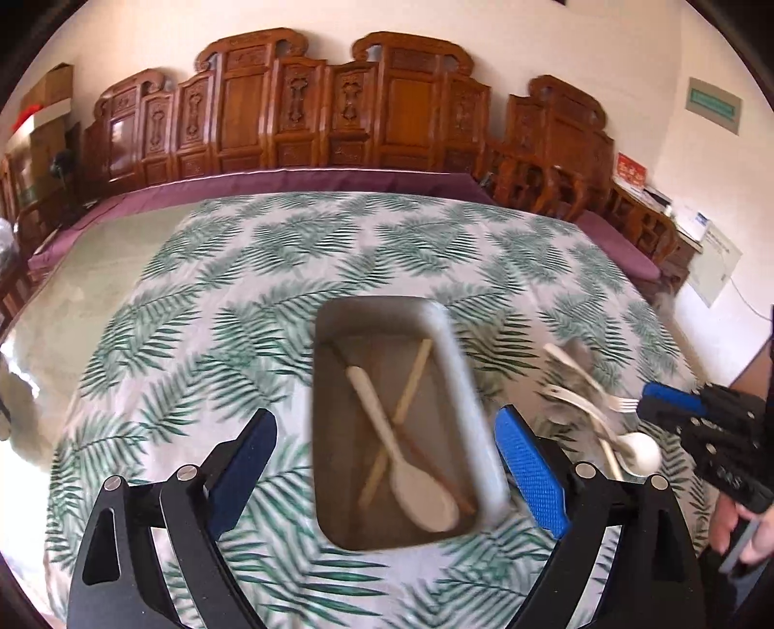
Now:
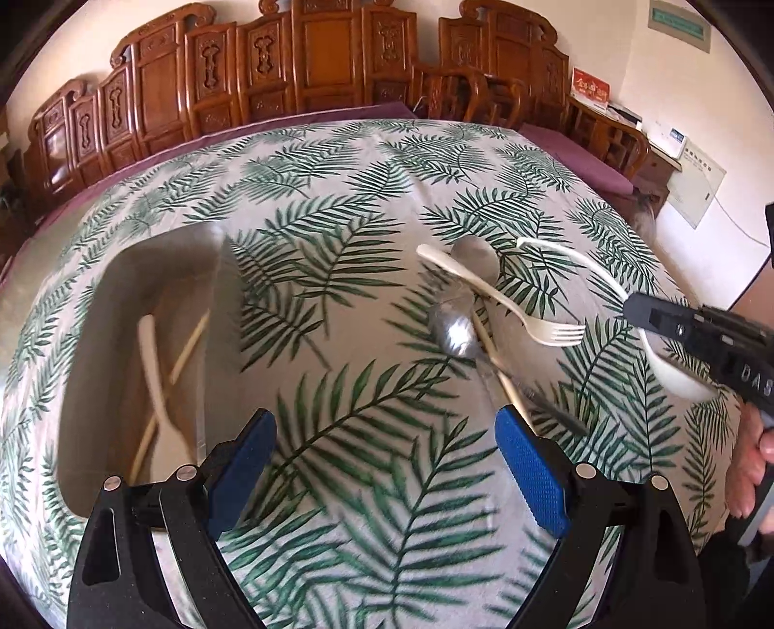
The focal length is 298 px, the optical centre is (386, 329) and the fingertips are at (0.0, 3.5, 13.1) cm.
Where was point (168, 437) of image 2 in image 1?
[410, 469]
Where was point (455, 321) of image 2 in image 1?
[573, 397]
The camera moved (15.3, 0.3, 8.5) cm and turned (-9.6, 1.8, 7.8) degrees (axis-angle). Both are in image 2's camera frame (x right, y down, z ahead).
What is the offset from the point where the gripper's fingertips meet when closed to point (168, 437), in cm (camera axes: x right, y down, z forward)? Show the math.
Same point in image 1: (410, 469)
Lens distortion: too large to triangulate
Depth by eye ≈ 13.7 cm
Right of the camera ≈ -13.3 cm
Down from the camera ≈ 6.6 cm
From the fingertips = (right, down, depth) - fingertips = (-13.3, 6.6, 13.7) - (0.0, 3.5, 13.1) = (-13.3, 3.1, 0.6) cm
Between the fingers? no
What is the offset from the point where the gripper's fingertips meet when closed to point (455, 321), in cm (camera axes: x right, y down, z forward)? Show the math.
Same point in image 1: (573, 397)
Lens distortion: too large to triangulate
Depth by eye ≈ 18.3 cm
Right of the camera = (x - centre x) * depth / focal length = (455 - 386) * 18.3 / 298 = 4.2 cm
Down from the camera = (y - centre y) * depth / focal length = (321 - 329) * 18.3 / 298 = -0.5 cm
From the fingertips = (right, down, depth) - fingertips = (4.2, -0.5, 18.3) - (0.0, 3.5, 13.1) = (4.2, -4.0, 5.2) cm
Between the fingers? no
